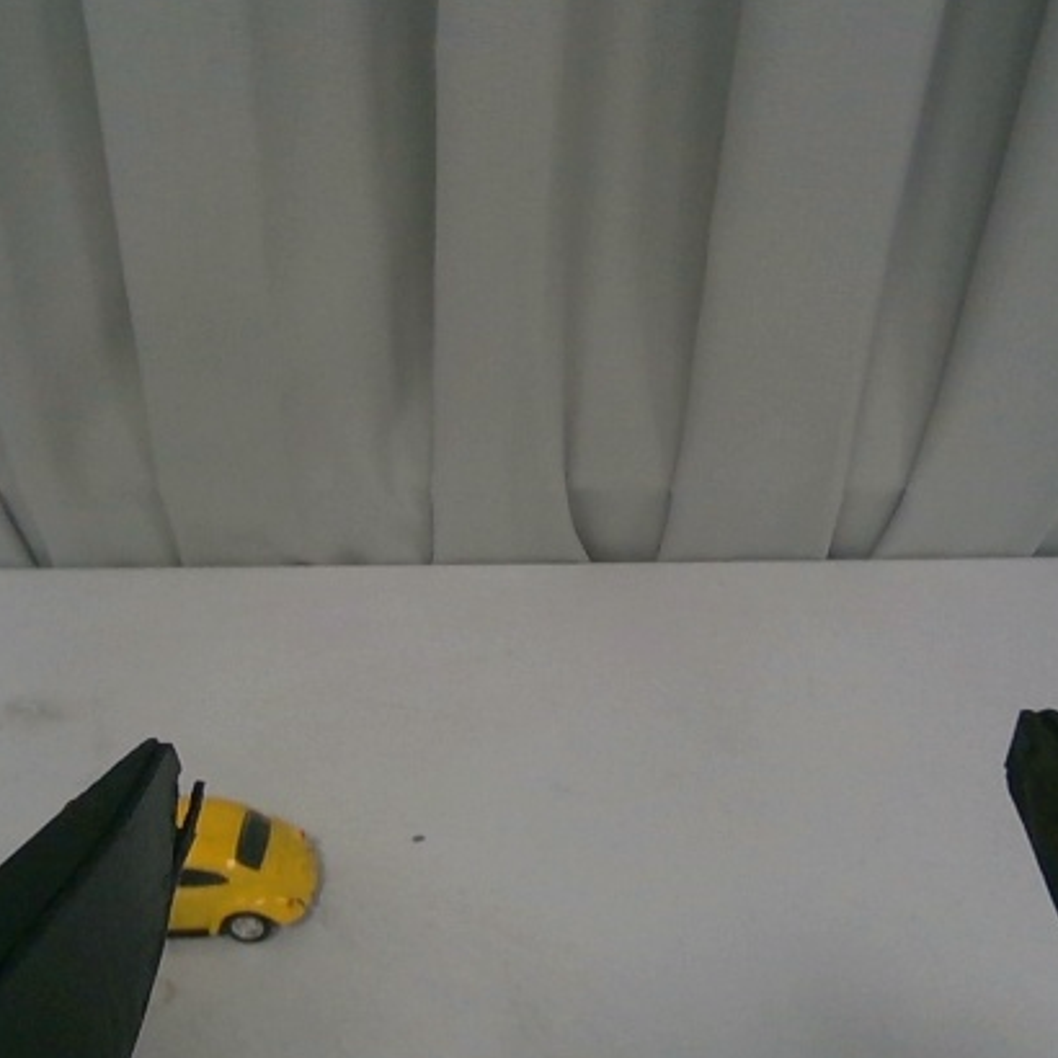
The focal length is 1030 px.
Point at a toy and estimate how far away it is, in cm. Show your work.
Location: (249, 878)
Opposite edges: (232, 938), (266, 817)
Span in the image = √((266 - 232)² + (938 - 817)²) = 126 px
True span ≈ 4.6 cm
Distance from the camera = focal length · true span / span in the image = 1030 · 4.6 / 126 = 37.6 cm
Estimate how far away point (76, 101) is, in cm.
43.6
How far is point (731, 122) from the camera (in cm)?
42.0
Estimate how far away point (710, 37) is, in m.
0.422
